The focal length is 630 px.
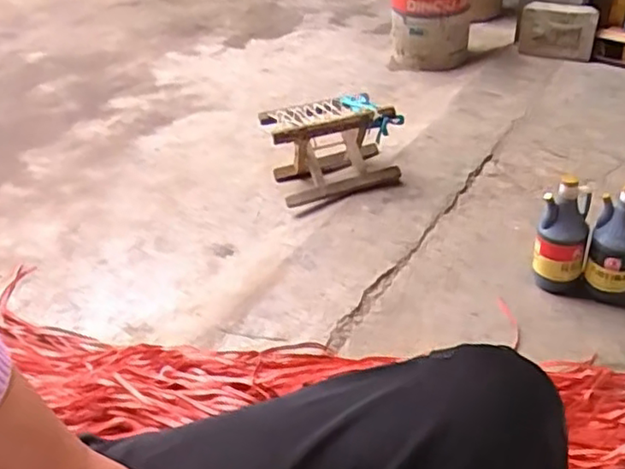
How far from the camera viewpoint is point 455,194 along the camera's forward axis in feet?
4.388

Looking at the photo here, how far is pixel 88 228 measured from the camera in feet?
5.191

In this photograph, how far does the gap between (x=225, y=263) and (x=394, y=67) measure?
140.4 centimetres

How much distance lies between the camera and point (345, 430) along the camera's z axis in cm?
33.8

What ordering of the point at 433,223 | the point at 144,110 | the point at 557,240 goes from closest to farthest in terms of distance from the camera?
the point at 557,240, the point at 433,223, the point at 144,110

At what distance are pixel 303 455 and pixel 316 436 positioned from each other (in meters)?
0.013

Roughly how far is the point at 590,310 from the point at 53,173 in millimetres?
1612

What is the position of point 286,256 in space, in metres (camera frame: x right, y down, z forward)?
(-0.049, 0.042, 1.224)

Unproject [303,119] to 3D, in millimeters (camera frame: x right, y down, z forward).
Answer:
(-21, -287, 1581)

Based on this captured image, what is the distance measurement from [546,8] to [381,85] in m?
0.620

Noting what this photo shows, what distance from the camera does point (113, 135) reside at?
2.154m

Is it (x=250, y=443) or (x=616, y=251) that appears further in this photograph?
(x=616, y=251)

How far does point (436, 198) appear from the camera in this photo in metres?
1.335

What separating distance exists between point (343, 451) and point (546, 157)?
129.7 centimetres

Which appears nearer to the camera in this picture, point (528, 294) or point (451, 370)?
point (451, 370)

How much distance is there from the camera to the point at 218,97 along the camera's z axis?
2.334 meters

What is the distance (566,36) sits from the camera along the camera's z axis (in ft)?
6.685

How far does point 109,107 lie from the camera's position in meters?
2.418

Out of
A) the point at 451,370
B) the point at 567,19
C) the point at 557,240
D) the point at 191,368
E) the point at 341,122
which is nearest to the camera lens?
the point at 451,370

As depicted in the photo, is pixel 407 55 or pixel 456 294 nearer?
pixel 456 294

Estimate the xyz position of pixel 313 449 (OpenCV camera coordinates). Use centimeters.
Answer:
(0.1, 11.5, 33.8)

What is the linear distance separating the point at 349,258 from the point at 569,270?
39.7 cm

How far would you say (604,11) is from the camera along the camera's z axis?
7.324 ft
